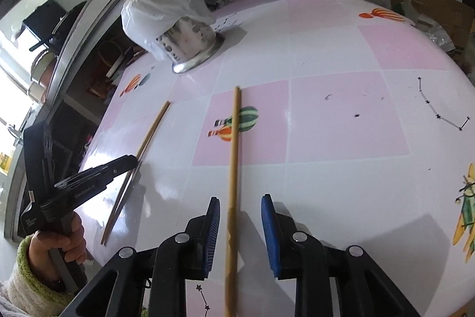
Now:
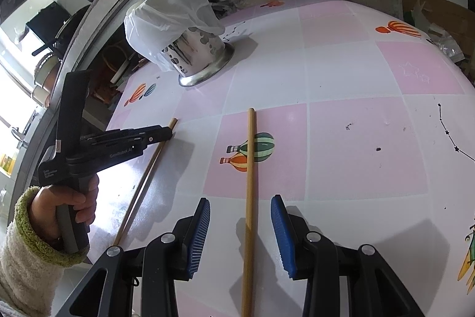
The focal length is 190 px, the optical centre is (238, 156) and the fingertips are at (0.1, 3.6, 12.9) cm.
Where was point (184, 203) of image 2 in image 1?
[174, 175]
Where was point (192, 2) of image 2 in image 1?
out of view
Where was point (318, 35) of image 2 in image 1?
[303, 22]
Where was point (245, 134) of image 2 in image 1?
[231, 109]
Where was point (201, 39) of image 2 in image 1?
[193, 28]
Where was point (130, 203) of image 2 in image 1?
[123, 183]
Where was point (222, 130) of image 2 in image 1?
[211, 107]
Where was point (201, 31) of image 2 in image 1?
[193, 21]
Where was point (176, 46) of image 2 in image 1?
[170, 35]
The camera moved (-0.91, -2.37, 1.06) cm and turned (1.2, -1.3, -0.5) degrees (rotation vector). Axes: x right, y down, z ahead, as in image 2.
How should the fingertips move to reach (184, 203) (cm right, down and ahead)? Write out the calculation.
Match in image 1: (174, 175)
Lens distortion: small
Without the rotation = (174, 175) rotated by (-1.2, 1.3, 0.5) degrees = (178, 178)
Shift in y = 178 − 203 = -25 px
Pixels from centre = 178 − 156 = 22 px
Depth = (focal length × move down − pixels from centre × move ahead) ÷ shift = (190 × (-2.37) − 22 × 1.06) ÷ (-25) = (-450.3 − 23.32) ÷ (-25) = -473.62 ÷ (-25) = 18.9 cm
Right of the camera ≈ -5.7 cm
Down from the camera ≈ 4.9 cm
Offset = (right, down, depth) − fingertips = (-5.7, 4.9, 18.9) − (0.1, 3.6, 12.9) = (-5.8, 1.3, 6.0) cm
Would the fingertips close on that exact spot? no
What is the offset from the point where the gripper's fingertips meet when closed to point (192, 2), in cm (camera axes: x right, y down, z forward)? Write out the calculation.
Match in image 1: out of view, so can't triangulate
Estimated depth ≈ 18.8 cm
Right of the camera ≈ -6.3 cm
Down from the camera ≈ -20.8 cm
Offset = (right, down, depth) − fingertips = (-6.3, -20.8, 18.8) − (0.1, 3.6, 12.9) = (-6.4, -24.4, 5.9) cm
Would the fingertips close on that exact spot? no
